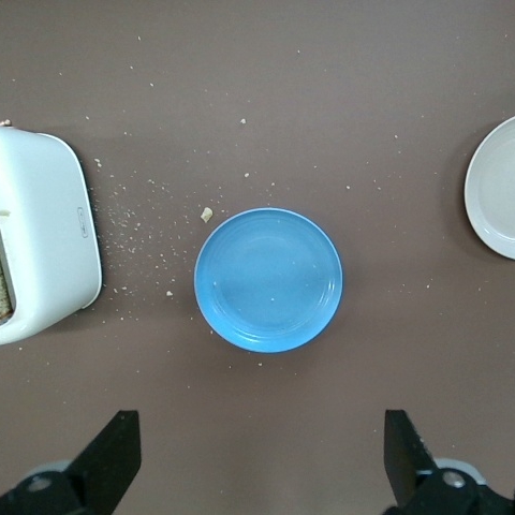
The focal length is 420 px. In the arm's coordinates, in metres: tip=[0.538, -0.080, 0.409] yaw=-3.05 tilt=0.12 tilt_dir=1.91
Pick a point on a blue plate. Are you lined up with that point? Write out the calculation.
Blue plate: pixel (268, 281)
Spot straight below the gripper: (273, 248)
Error right in the image ≈ -0.008 m
Error up in the image ≈ -0.046 m
Image right, in the arm's axes = (cos(yaw), sin(yaw)) = (cos(-3.05), sin(-3.05)) = (-0.996, -0.091)
Image up, in the arm's axes = (-sin(yaw), cos(yaw)) = (0.091, -0.996)
Move = error right * image right + error up * image up = -0.008 * (-0.996, -0.091) + (-0.046) * (0.091, -0.996) = (0.004, 0.047) m
New position = tip + move = (0.538, -0.080) + (0.004, 0.047) = (0.542, -0.033) m
Distance to move = sqrt(0.004^2 + 0.047^2) = 0.047 m
Lined up (within 0.02 m)? 0.047 >= 0.02, so no
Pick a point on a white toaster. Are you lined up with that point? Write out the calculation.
White toaster: pixel (27, 174)
Spot straight below the gripper: (273, 248)
Error right in the image ≈ -0.245 m
Error up in the image ≈ 0.103 m
Image right, in the arm's axes = (cos(yaw), sin(yaw)) = (cos(-3.05), sin(-3.05)) = (-0.996, -0.091)
Image up, in the arm's axes = (-sin(yaw), cos(yaw)) = (0.091, -0.996)
Move = error right * image right + error up * image up = -0.245 * (-0.996, -0.091) + 0.103 * (0.091, -0.996) = (0.253, -0.080) m
New position = tip + move = (0.538, -0.080) + (0.253, -0.080) = (0.791, -0.160) m
Distance to move = sqrt(0.253^2 + (-0.080)^2) = 0.265 m
Lined up (within 0.02 m)? 0.265 >= 0.02, so no
